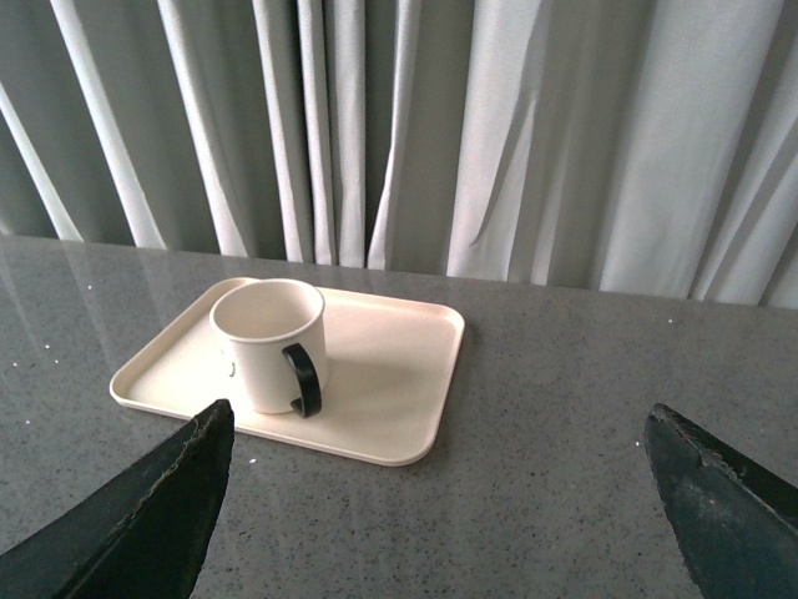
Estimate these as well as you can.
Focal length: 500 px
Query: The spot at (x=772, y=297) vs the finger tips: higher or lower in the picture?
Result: higher
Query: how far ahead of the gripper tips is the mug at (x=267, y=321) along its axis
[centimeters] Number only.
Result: 31.9
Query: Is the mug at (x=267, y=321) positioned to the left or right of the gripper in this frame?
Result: left
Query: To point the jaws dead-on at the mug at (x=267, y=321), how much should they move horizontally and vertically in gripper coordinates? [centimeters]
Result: left by 13.3 and down by 17.6
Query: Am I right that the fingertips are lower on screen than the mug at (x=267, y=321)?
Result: yes
